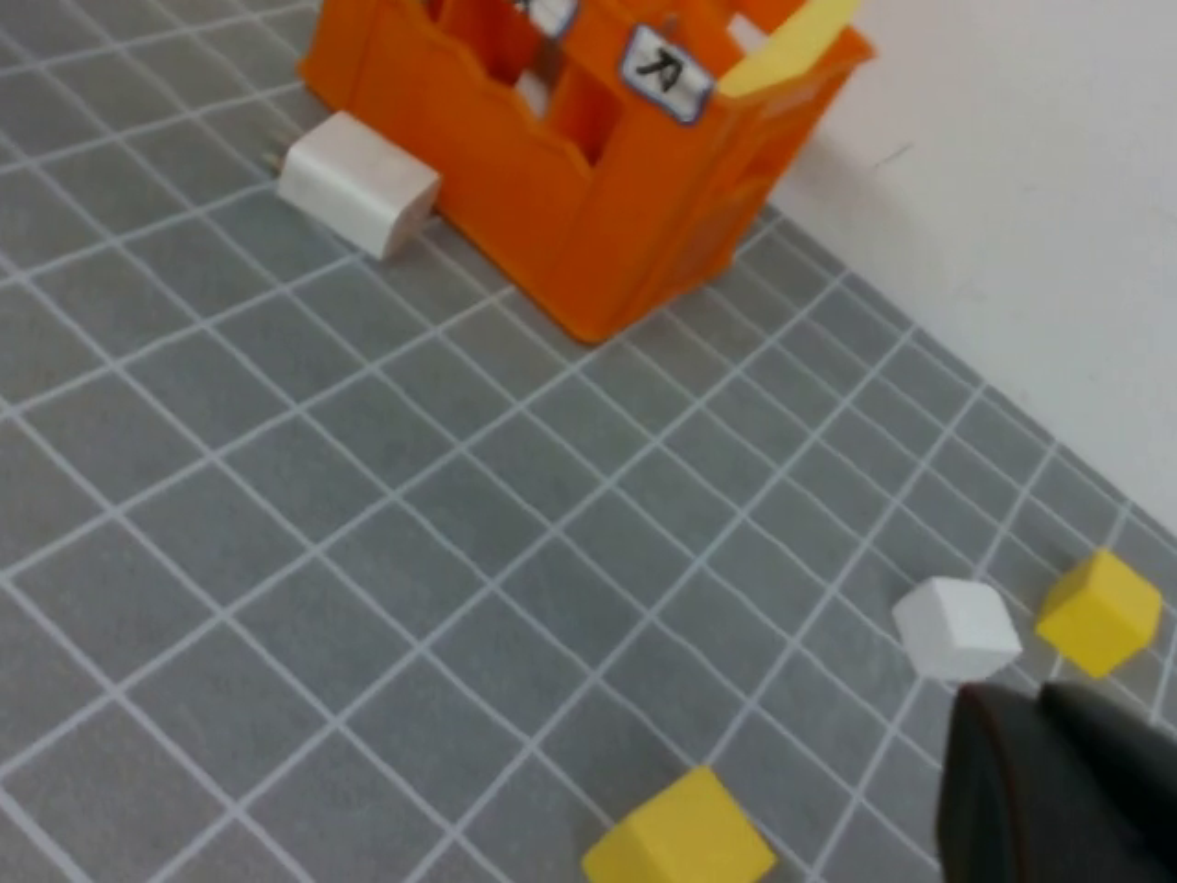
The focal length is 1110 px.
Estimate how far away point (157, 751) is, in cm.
30.6
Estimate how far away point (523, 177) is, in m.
0.47
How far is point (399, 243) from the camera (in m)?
0.47
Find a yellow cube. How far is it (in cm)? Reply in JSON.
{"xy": [1100, 611], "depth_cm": 47.0}
